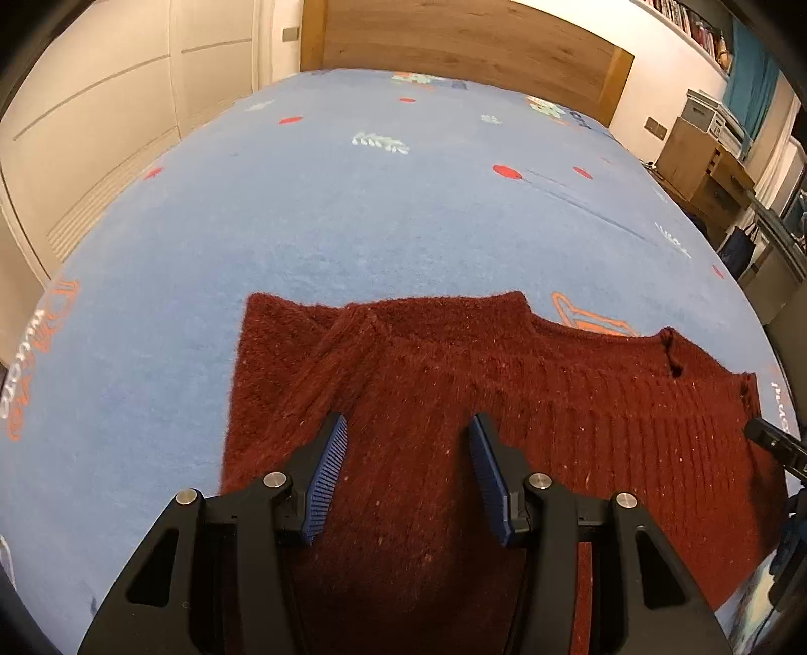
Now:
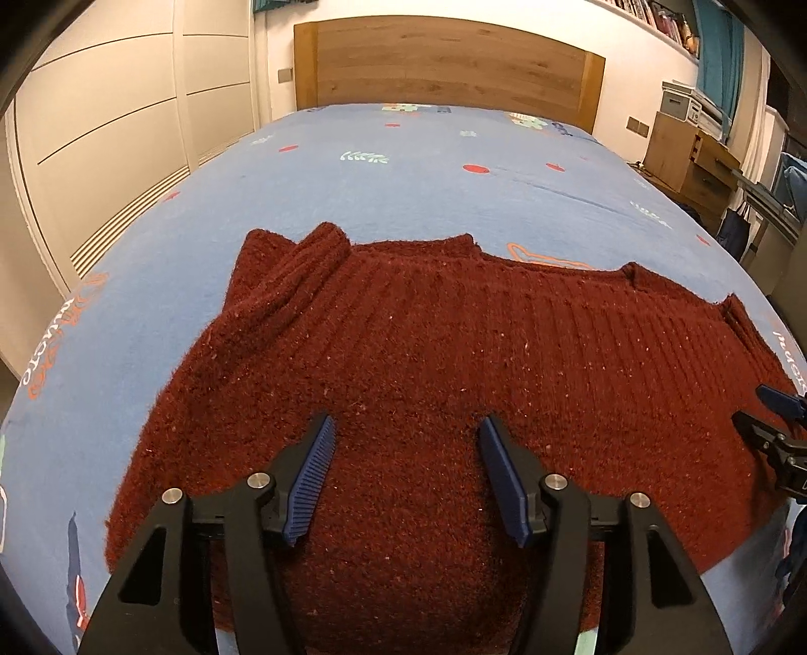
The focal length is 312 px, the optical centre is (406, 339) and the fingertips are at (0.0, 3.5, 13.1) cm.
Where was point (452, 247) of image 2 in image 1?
[503, 312]
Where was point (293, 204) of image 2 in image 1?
[294, 204]
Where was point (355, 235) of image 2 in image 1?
[378, 269]
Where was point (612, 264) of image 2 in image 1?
[649, 324]
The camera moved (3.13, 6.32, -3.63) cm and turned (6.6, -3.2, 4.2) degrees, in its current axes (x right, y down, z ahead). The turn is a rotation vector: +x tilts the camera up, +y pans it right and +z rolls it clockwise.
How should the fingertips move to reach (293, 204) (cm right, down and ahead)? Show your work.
Match in image 1: (294, 204)
Lens distortion: too large to triangulate
Depth ≈ 28.9 cm
Right of the camera ≈ -11.7 cm
Down from the camera ≈ -14.1 cm
From the fingertips = (right, down, depth) − fingertips = (-11.7, -14.1, 28.9) − (0.0, 3.5, 13.1) = (-11.7, -17.6, 15.8) cm
Between the fingers? no
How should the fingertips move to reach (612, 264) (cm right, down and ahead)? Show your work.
Match in image 1: (649, 324)
Lens distortion: too large to triangulate
Depth ≈ 23.9 cm
Right of the camera ≈ 19.2 cm
Down from the camera ≈ -7.0 cm
From the fingertips = (right, down, depth) − fingertips = (19.2, -7.0, 23.9) − (0.0, 3.5, 13.1) = (19.2, -10.5, 10.8) cm
Between the fingers? no
